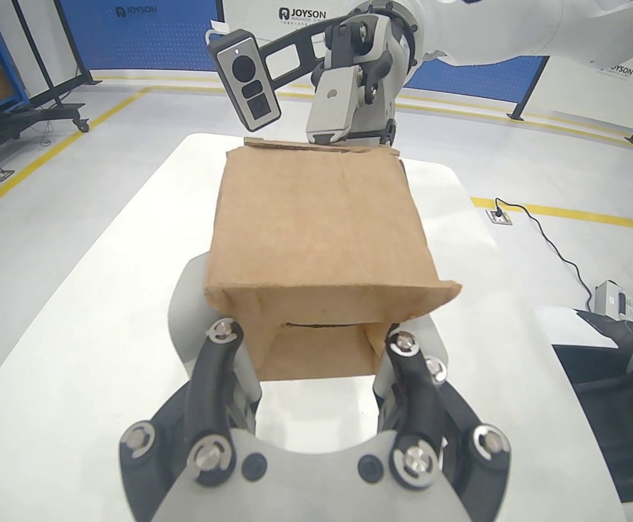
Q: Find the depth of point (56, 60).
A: The camera is 2.33 m from point (56, 60).
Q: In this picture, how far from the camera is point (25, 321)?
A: Estimated at 0.92 m.
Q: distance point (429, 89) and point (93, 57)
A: Roughly 3.35 m.
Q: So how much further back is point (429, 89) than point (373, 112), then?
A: Estimated 2.52 m.
